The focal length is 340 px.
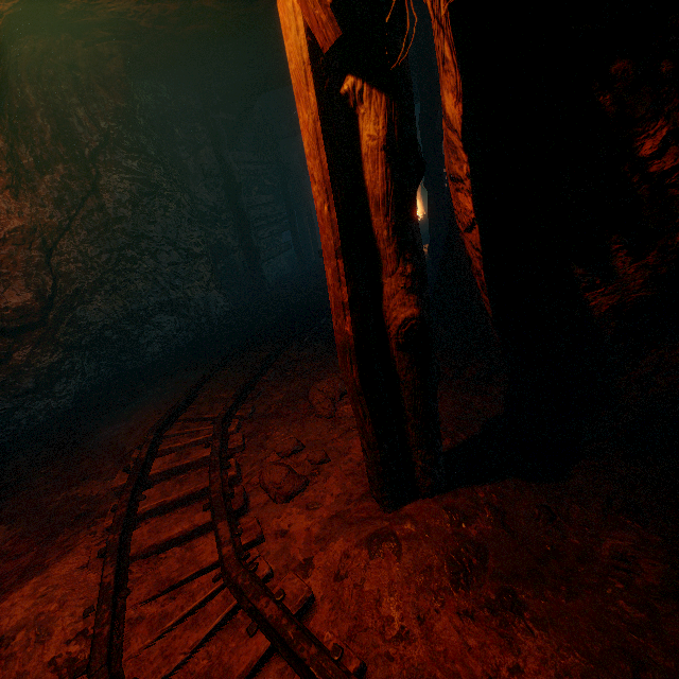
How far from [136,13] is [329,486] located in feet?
19.5

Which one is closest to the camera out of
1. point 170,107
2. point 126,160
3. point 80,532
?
point 80,532

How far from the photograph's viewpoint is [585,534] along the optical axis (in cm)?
208

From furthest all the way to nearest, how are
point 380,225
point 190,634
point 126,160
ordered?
point 126,160, point 190,634, point 380,225

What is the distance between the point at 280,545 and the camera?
7.58 ft

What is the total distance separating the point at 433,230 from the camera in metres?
6.41

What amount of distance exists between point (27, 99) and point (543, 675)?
700cm

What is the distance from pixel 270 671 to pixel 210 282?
6.25 meters

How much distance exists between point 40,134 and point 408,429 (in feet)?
19.0

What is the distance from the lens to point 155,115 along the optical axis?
634cm

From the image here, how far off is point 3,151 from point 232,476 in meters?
4.43

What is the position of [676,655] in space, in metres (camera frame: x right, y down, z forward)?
(1.45, 1.36, 1.46)

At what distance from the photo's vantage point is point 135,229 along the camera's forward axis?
564 centimetres

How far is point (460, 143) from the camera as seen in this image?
221 centimetres

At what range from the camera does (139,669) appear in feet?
5.67

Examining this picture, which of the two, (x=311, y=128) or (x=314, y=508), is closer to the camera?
(x=311, y=128)

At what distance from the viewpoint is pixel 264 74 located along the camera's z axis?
21.1 feet

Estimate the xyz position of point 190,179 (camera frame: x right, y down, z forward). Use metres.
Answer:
(-3.06, -3.28, 6.96)

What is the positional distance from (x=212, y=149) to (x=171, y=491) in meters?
7.23

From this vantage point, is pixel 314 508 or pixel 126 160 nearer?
pixel 314 508

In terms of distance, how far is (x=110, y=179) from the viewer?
17.1ft

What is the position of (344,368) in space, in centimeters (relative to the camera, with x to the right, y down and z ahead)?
(3, 17, 201)

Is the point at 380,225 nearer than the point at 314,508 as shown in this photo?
Yes
